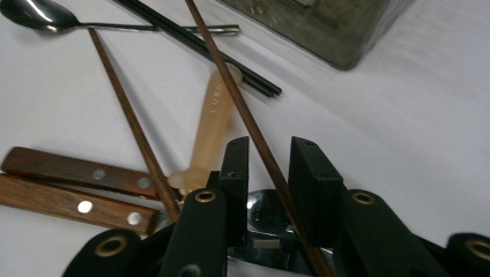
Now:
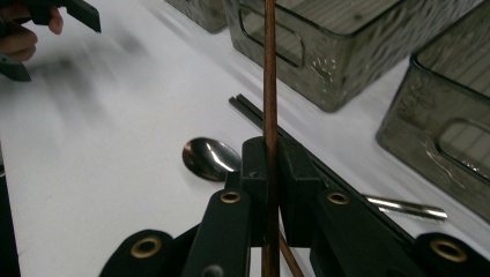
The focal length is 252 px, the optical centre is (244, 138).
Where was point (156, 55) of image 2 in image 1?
out of view
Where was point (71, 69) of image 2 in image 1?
out of view
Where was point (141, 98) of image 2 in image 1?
out of view
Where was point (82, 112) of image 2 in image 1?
out of view
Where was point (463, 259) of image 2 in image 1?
on the gripper
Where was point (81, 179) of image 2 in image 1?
out of view
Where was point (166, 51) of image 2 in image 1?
out of view
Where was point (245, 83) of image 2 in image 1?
out of view
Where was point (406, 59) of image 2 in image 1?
out of view
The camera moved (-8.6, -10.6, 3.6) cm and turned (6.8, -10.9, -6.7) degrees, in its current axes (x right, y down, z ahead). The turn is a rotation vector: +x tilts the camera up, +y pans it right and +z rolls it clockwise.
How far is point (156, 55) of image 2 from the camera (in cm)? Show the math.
In image 1: out of view, so can't triangulate
Depth: about 31.2 cm
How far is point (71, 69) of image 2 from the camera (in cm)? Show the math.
In image 1: out of view, so can't triangulate
Depth: about 32.8 cm
